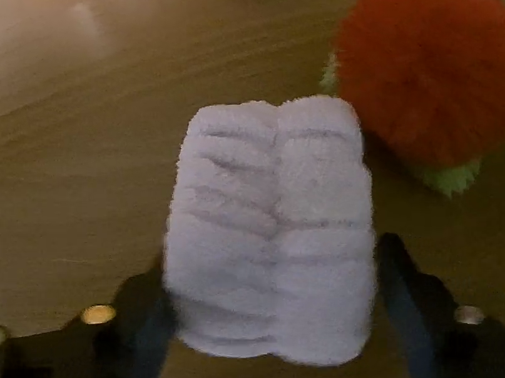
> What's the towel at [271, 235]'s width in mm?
52
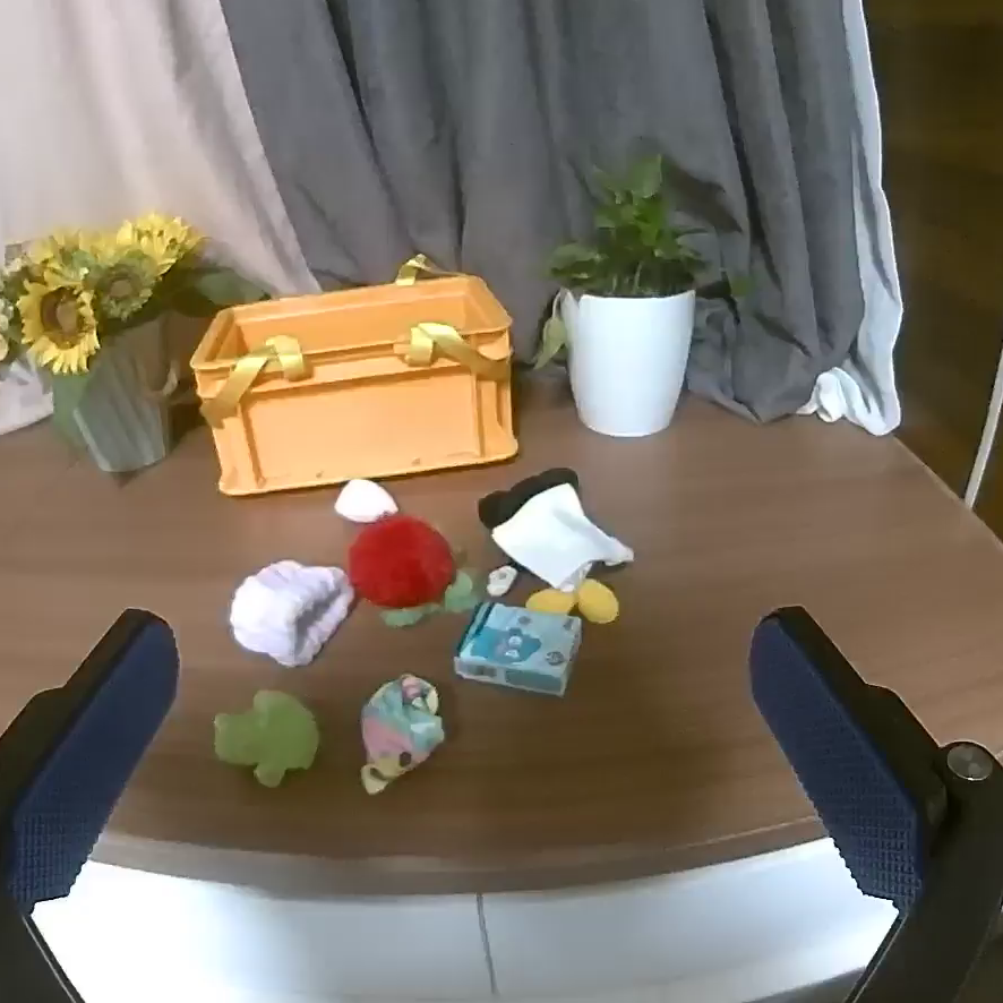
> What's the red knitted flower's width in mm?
73
